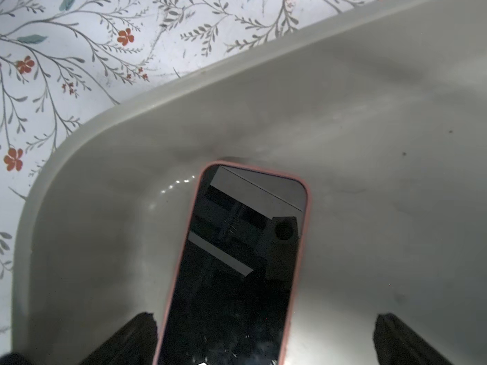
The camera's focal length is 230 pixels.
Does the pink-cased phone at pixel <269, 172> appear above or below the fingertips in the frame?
Above.
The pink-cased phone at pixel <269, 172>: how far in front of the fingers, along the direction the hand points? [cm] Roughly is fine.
8
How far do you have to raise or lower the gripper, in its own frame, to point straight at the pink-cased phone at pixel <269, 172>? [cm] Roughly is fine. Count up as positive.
3
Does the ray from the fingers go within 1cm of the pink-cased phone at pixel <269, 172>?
No.
